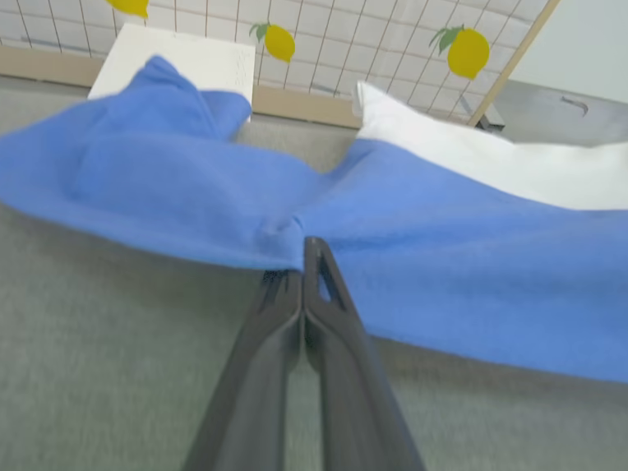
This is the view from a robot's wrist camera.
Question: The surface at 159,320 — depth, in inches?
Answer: 6.0in.

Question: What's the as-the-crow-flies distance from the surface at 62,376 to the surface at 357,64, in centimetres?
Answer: 70.2cm.

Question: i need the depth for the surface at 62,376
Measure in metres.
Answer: 0.133m.

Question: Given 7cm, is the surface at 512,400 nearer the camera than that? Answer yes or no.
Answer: No.

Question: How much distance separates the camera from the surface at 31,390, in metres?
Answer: 0.129m.

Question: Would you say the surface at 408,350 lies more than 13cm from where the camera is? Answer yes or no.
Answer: Yes.

